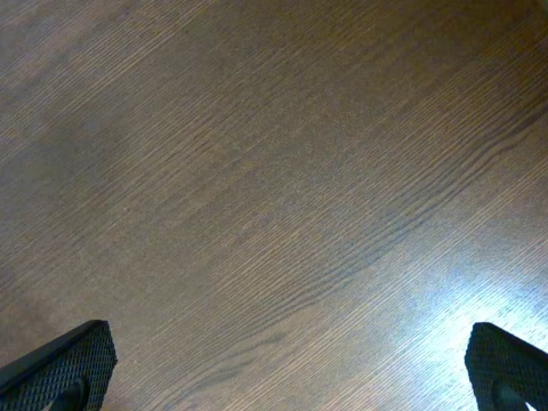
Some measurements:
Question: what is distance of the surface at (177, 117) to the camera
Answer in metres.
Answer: About 0.335 m

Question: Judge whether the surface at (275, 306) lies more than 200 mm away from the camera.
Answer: Yes

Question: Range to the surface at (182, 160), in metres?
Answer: About 0.332 m

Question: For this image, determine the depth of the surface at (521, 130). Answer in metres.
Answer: About 0.326 m

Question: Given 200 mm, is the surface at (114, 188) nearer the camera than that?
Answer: No

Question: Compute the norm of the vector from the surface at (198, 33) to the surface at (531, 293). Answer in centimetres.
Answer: About 37.9 cm

